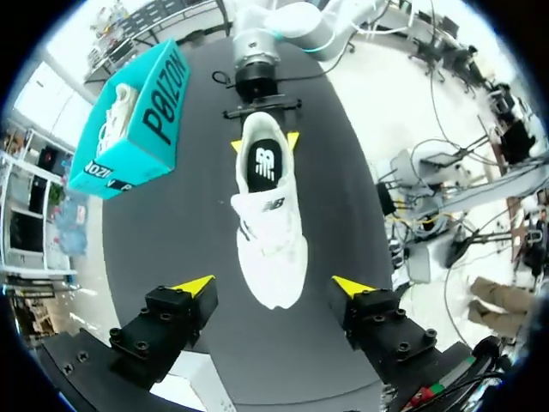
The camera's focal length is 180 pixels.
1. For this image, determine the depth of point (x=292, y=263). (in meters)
Point (x=292, y=263) sits about 0.242 meters away.
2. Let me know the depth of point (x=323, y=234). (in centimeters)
It's 30.7 centimeters away.
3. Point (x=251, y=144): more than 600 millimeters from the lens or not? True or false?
False
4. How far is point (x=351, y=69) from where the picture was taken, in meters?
I'd say 1.292 meters.
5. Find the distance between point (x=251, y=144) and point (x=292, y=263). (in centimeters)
About 20.5 centimeters.
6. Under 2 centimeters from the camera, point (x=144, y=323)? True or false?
False
